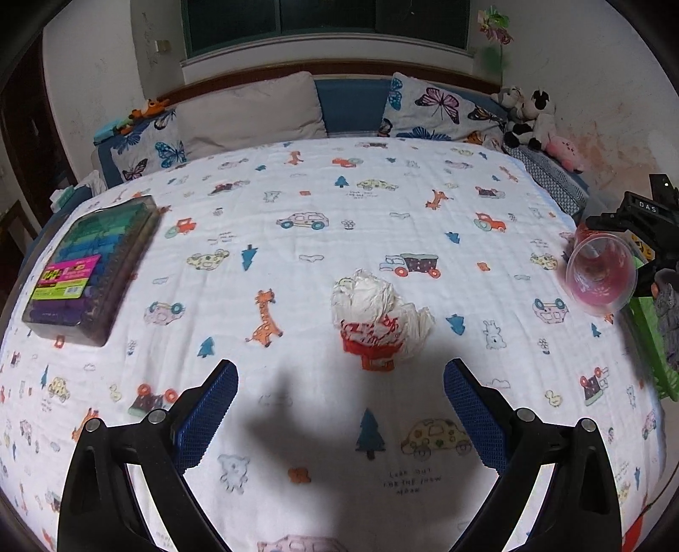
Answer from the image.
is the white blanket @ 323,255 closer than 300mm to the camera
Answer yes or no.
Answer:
Yes.
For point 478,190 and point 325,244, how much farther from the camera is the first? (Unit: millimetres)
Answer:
72
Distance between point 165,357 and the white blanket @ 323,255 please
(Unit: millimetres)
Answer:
165
